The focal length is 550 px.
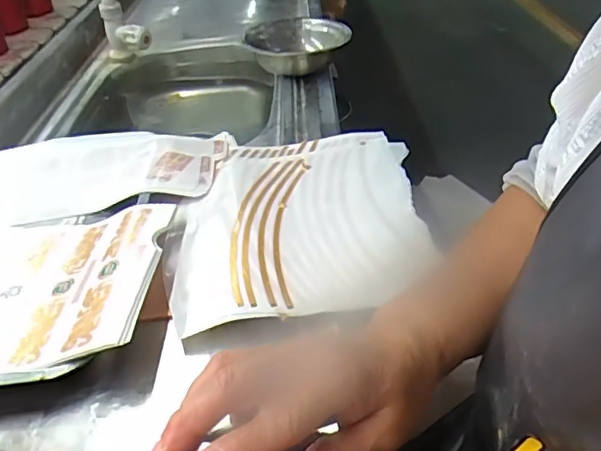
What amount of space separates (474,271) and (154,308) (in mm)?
259

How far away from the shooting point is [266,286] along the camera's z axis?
0.45 m

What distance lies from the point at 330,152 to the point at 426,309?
12.72 inches

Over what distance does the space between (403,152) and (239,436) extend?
0.43m

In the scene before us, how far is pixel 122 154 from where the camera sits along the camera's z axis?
0.65 meters

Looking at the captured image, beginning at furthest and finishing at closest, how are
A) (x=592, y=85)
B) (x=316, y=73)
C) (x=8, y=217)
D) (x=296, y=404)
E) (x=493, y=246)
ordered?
1. (x=316, y=73)
2. (x=8, y=217)
3. (x=493, y=246)
4. (x=592, y=85)
5. (x=296, y=404)

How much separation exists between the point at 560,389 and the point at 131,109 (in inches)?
34.95

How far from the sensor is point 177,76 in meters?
1.04

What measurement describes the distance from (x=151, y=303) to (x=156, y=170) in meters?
0.20

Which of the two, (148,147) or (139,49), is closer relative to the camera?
(148,147)

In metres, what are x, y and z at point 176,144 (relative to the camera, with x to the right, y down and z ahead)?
(-0.147, -0.096, 0.654)

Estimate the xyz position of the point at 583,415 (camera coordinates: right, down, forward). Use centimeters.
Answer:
(10.0, 6.7, 19.3)

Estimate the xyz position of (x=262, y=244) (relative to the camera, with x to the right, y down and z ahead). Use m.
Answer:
(-0.034, 0.017, 0.487)

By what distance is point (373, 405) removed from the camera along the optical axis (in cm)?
26.2

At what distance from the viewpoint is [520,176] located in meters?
0.41

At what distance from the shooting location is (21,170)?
0.65m

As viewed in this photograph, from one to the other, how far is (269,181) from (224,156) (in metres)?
0.08

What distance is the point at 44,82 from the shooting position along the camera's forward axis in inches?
36.61

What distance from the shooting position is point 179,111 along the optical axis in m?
0.95

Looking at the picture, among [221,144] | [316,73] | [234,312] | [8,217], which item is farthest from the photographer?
[316,73]

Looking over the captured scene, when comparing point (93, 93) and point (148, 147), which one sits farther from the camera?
point (93, 93)

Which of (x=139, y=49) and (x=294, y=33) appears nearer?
(x=294, y=33)

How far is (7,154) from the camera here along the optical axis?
68.1cm
